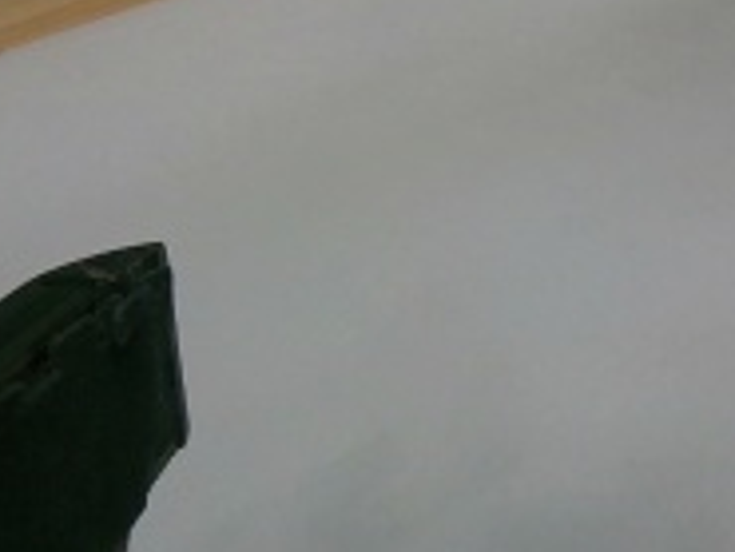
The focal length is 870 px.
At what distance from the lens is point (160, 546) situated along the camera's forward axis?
0.202m

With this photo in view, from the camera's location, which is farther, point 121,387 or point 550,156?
point 550,156

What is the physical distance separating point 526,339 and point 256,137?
0.128 metres

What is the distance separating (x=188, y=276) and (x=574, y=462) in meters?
0.125

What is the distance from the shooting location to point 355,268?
9.92 inches

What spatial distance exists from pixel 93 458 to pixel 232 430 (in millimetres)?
142

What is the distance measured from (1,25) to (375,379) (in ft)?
0.951

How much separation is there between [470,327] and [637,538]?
0.236 ft

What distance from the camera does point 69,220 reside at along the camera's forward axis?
0.286 m

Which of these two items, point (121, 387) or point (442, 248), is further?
point (442, 248)

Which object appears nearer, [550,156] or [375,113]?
[550,156]

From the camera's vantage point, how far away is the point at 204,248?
26.8cm

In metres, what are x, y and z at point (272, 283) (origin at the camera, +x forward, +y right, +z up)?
(0.253, -0.026, -0.002)

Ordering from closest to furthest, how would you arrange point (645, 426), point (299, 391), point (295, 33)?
point (645, 426) → point (299, 391) → point (295, 33)

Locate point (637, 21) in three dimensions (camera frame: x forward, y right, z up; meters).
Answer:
(0.321, 0.105, 0.099)

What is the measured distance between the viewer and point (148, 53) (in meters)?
0.348

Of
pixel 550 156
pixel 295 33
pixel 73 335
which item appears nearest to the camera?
pixel 73 335

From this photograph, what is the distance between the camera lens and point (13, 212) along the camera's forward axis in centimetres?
29.2

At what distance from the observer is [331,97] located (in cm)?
31.3

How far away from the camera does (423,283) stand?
0.244 m

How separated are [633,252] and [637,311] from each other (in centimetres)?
2.3

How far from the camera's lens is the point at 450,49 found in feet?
1.060

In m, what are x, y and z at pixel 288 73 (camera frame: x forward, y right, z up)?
(0.327, -0.028, 0.075)
